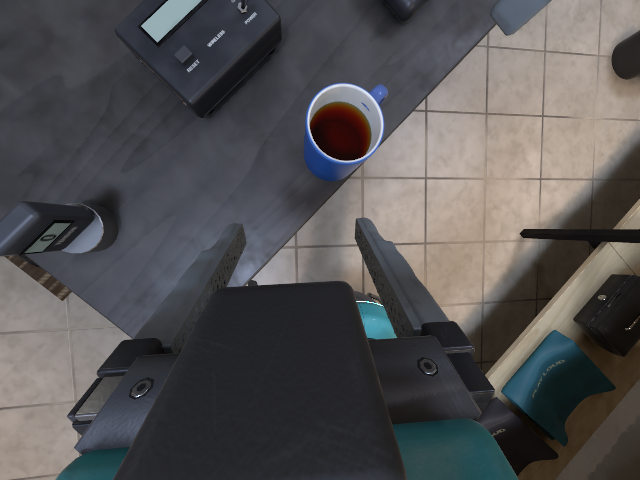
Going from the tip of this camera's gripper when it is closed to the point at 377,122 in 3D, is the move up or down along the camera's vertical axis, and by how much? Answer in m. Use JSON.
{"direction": "up", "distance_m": 0.116}

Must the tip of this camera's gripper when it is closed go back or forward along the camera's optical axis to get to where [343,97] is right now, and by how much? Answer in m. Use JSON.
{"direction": "forward", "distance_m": 0.073}

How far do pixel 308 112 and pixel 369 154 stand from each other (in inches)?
2.84

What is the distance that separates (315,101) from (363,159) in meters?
0.073

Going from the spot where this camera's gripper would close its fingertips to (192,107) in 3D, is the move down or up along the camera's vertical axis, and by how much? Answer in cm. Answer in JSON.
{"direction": "up", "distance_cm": 14.6}

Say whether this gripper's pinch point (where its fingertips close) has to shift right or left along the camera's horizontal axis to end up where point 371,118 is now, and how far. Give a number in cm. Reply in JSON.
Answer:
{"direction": "right", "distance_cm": 7.0}

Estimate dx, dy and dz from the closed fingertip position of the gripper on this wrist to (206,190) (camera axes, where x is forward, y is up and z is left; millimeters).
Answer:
(135, 59, 137)

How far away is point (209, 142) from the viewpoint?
0.300m

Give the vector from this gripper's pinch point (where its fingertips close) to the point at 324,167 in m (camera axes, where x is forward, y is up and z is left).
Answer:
(0.087, 0.075, -0.019)

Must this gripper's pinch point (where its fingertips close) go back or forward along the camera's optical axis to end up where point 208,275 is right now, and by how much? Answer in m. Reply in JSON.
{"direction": "back", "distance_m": 0.060}

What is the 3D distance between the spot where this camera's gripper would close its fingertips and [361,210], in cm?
91.2

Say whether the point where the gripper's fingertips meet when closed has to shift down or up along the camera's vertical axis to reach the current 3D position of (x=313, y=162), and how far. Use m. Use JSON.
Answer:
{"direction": "up", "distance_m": 0.084}

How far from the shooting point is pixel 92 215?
261mm

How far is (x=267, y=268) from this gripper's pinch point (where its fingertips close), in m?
0.879

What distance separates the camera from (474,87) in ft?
3.540

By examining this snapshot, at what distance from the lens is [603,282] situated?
86.4 cm

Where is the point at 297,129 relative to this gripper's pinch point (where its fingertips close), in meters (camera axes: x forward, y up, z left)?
(0.145, 0.146, 0.017)

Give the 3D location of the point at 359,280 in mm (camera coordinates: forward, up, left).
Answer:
(1062, -190, -185)

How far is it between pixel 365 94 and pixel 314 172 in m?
0.107

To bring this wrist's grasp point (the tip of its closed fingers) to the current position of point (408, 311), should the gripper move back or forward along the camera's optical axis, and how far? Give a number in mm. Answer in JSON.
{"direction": "back", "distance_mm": 83}
